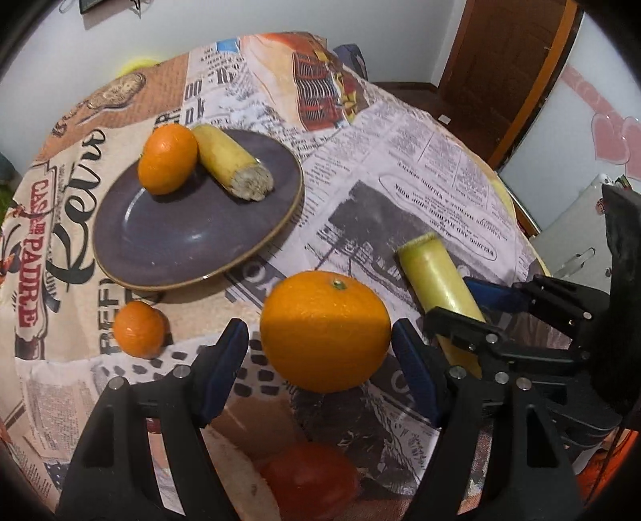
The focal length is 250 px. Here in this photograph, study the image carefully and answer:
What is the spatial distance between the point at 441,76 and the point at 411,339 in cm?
226.7

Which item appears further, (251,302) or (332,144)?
(332,144)

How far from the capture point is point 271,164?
205 mm

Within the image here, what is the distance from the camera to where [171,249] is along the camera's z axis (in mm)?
160

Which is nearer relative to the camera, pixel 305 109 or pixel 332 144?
pixel 332 144

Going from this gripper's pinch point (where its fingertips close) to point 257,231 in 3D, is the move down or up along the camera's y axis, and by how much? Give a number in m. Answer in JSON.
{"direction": "up", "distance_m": 0.053}

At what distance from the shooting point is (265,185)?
183mm

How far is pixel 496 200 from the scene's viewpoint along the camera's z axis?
228 mm

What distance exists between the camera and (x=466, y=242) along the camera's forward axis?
0.635 feet

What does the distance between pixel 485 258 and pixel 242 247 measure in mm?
201

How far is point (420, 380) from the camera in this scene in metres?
0.075

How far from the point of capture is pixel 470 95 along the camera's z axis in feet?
4.337

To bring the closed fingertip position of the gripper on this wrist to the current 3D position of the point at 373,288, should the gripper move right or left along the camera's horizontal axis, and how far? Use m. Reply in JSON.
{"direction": "right", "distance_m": 0.037}

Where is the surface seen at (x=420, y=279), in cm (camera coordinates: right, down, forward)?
(6.7, 1.5, 15.6)

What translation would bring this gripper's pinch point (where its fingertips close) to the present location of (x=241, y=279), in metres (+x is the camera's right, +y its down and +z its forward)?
(-0.053, -0.021, 0.028)

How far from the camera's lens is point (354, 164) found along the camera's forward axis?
221mm

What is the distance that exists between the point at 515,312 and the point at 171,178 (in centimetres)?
27.9

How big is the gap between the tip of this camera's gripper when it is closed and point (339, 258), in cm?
5.9

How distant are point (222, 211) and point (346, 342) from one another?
0.475ft

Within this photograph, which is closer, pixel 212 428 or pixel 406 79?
pixel 212 428

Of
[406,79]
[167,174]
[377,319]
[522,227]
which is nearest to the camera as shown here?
[377,319]

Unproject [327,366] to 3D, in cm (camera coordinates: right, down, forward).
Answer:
(0.3, 4.6, 9.8)

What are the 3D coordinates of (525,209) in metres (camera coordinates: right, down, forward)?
(0.983, -0.234, 0.868)

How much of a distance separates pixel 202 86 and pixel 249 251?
0.331 meters

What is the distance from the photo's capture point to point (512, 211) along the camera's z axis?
28.6cm

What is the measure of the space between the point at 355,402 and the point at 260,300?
87 millimetres

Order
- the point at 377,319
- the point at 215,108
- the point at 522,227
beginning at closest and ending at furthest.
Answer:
the point at 377,319 < the point at 215,108 < the point at 522,227
